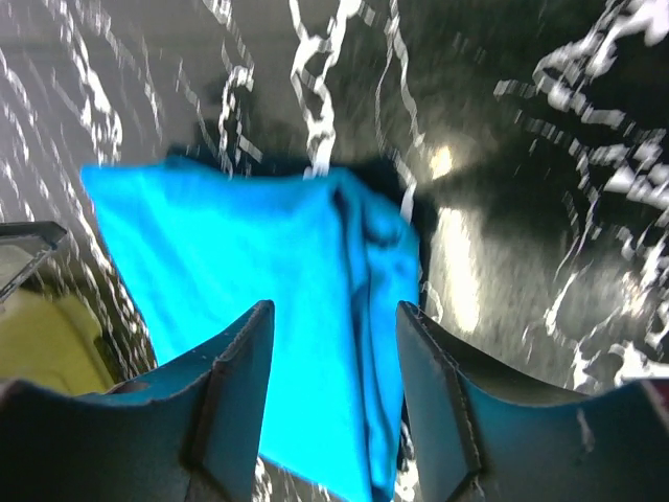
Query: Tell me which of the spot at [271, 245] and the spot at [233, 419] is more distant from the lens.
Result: spot at [271, 245]
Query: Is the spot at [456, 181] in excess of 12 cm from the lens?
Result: Yes.
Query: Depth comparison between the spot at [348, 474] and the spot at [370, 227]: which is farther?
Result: spot at [348, 474]
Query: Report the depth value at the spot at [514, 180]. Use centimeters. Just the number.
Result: 14.9
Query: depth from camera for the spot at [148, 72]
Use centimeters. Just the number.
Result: 24.5
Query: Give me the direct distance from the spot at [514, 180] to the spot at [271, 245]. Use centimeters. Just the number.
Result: 10.8
